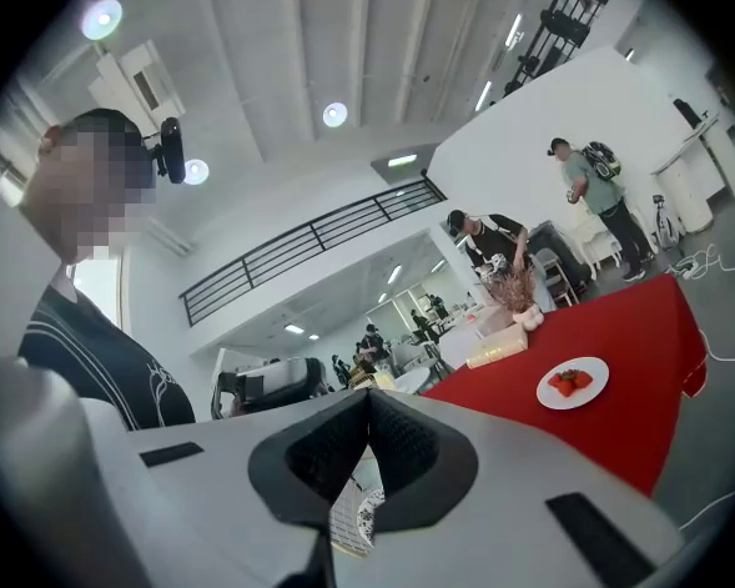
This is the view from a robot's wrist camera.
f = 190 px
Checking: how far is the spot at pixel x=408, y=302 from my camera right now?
Roughly 622.9 centimeters from the viewpoint.
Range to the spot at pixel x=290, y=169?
It's about 392.4 centimeters away.
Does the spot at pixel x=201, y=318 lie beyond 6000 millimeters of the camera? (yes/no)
no
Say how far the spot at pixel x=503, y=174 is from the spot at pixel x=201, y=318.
Around 596.1 centimeters.
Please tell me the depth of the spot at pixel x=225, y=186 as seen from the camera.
It's roughly 362.0 centimeters from the lens.
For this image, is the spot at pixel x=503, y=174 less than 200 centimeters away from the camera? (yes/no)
no
